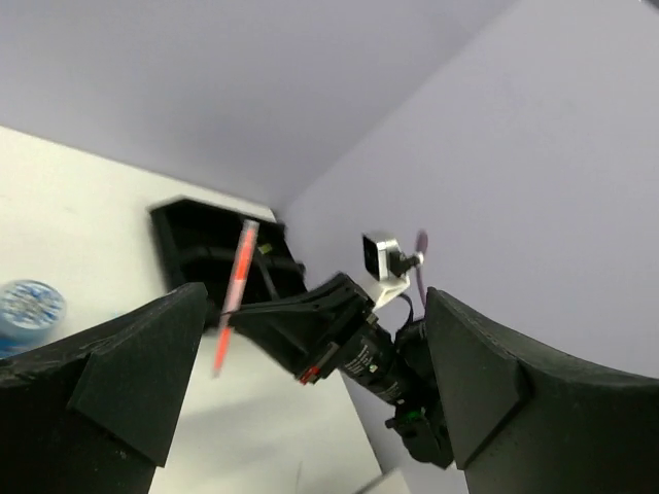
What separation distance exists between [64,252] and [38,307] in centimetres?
16.0

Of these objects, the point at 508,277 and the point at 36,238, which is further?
the point at 508,277

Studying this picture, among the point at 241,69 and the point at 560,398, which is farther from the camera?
the point at 241,69

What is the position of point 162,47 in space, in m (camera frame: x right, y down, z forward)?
(-0.260, -0.315, 0.621)

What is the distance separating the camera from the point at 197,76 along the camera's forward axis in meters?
0.687

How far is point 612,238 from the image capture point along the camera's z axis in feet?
2.235

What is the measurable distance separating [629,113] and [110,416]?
0.864m

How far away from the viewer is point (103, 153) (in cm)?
74.4

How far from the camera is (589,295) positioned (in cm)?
69.2

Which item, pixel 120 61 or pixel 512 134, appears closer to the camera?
pixel 120 61

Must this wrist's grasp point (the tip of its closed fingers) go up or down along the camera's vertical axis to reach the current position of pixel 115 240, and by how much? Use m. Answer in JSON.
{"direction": "up", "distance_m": 0.034}

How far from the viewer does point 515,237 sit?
775 millimetres

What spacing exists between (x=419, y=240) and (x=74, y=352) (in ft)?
2.742

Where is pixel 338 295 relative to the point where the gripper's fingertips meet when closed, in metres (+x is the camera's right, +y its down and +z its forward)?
(0.014, 0.025, 0.224)

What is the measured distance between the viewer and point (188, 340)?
0.134 meters

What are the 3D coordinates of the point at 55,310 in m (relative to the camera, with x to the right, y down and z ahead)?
(-0.312, 0.068, 0.455)

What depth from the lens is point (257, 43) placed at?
26.75 inches

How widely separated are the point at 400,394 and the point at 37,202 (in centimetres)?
57.9

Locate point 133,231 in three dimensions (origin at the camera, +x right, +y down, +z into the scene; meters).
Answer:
(-0.340, -0.034, 0.698)

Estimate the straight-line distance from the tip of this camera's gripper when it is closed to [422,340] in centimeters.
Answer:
26.5

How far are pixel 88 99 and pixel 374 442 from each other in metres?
0.863

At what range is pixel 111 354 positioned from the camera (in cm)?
8.7

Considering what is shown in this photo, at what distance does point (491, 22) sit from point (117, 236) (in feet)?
2.785

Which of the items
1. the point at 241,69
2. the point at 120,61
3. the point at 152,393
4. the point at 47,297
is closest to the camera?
the point at 152,393

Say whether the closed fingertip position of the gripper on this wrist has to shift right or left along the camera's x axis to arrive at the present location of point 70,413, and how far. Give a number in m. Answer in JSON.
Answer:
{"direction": "left", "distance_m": 0.042}

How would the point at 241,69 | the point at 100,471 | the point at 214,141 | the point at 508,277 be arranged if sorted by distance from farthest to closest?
the point at 214,141, the point at 508,277, the point at 241,69, the point at 100,471

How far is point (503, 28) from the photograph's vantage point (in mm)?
831
